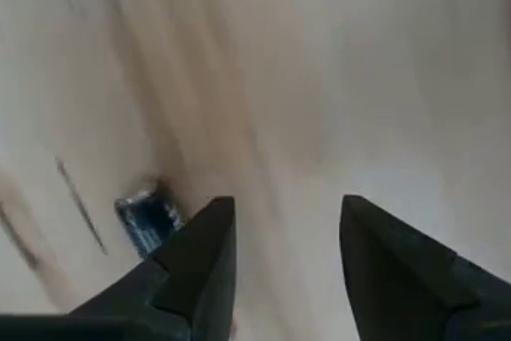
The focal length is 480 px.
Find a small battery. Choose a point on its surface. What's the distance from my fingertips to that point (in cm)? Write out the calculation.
Where the fingertips would meet: at (288, 223), depth ≈ 10.9 cm
Small battery: at (147, 220), depth ≈ 12.0 cm
Forward = object depth - fingertip depth = 12.0 - 10.9 = 1.1 cm
Right of the fingertips ≈ -3.4 cm
Down from the fingertips ≈ 0.1 cm
Total distance = sqrt(forward^2 + right^2 + down^2) = sqrt(1.1^2 + (-3.4)^2 + 0.1^2) = 3.6 cm
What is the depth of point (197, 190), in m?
0.123
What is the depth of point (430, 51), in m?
0.112
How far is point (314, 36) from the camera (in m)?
0.111
